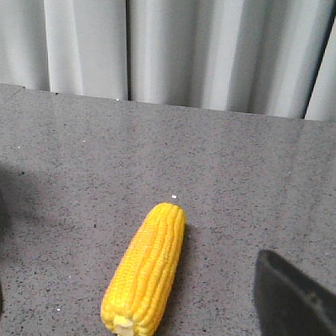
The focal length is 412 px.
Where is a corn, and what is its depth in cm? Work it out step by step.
Position in the image: (145, 270)
Endpoints: (120, 262), (173, 282)
Apparent span = sqrt((173 - 120)**2 + (282 - 262)**2) = 57 px
Actual span ~ 5.1 cm
Distance from the camera = focal length * actual span / apparent span = 412 * 5.1 / 57 = 36.9 cm
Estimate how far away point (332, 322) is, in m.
0.073
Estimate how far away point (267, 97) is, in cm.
68.9
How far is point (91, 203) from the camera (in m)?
0.503
